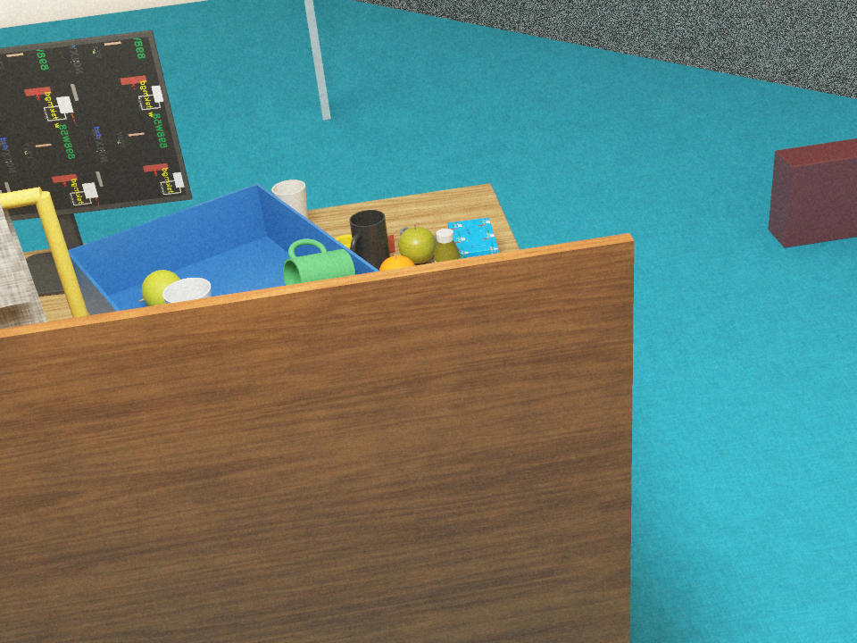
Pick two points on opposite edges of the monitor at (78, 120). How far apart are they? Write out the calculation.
Real span ~ 33.4 cm
Endpoints: (60, 41), (100, 210)
Span in the image = sqrt((100 - 60)**2 + (210 - 41)**2) = 174 px
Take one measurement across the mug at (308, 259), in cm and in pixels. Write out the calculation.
Real span ~ 11.1 cm
Endpoints: (284, 263), (348, 254)
Span in the image = sqrt((348 - 284)**2 + (263 - 254)**2) = 65 px
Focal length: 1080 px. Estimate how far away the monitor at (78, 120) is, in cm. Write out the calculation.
Distance from the camera = focal length * real span / span in the image = 1080 * 33.4 / 174 = 207.3 cm
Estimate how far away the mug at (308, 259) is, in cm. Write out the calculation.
Distance from the camera = focal length * real span / span in the image = 1080 * 11.1 / 65 = 184.4 cm
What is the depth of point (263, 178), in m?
3.96
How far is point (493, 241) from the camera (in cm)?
199.5
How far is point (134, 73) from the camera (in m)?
1.96
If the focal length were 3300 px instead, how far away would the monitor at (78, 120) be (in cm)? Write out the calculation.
Distance from the camera = focal length * real span / span in the image = 3300 * 33.4 / 174 = 633.4 cm
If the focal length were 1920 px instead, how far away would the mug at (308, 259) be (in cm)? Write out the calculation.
Distance from the camera = focal length * real span / span in the image = 1920 * 11.1 / 65 = 327.9 cm
